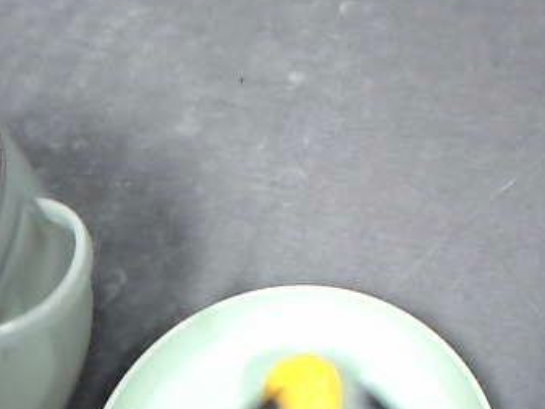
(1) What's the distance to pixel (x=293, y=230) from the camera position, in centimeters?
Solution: Around 46.0 centimeters.
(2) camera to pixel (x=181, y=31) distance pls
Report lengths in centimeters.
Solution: Around 59.5 centimeters.
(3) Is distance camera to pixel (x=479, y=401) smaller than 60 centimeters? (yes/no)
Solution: yes
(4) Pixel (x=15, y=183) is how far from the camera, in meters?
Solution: Pixel (x=15, y=183) sits about 0.329 meters away.
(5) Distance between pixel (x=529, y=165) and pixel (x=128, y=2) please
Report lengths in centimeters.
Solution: Estimated: 35.3 centimeters.
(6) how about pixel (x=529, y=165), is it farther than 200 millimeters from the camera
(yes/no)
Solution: yes
